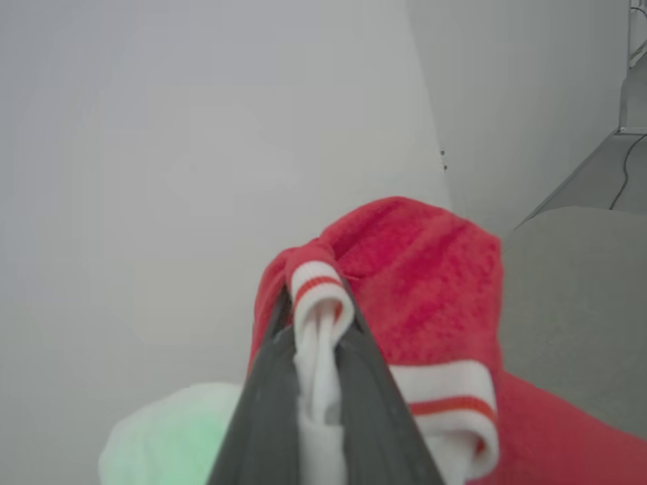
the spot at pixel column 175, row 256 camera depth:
418 millimeters
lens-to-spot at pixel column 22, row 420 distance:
374 millimeters
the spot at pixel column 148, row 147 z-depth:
372 millimeters
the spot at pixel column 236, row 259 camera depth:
461 millimeters
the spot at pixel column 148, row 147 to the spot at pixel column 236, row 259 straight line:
179 millimeters
